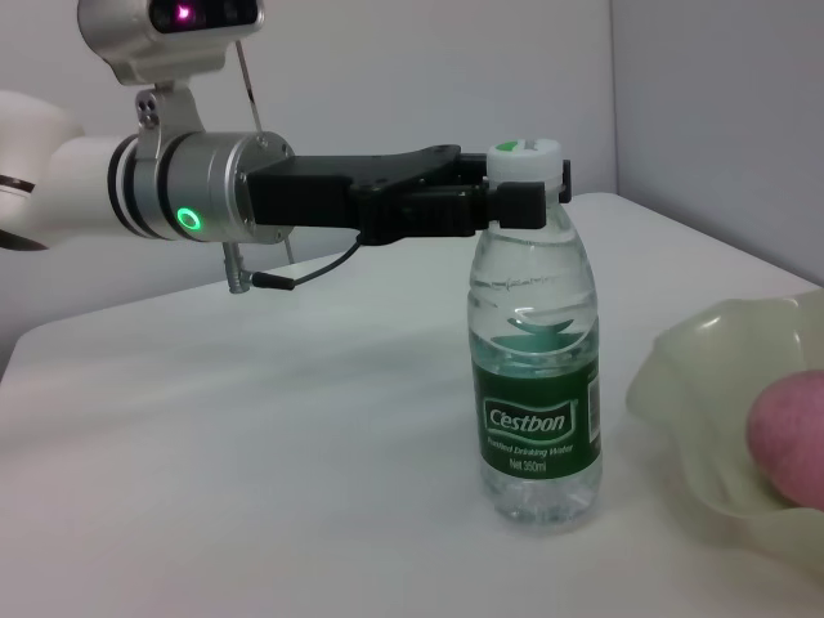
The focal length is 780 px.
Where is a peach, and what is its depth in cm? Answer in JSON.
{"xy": [792, 431], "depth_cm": 34.2}
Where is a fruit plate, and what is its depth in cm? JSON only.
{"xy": [695, 388], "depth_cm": 41.3}
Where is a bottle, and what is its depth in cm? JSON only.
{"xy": [540, 388], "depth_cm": 35.5}
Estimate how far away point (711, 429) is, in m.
0.403
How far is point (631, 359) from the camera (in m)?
0.512
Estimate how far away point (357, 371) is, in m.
0.552
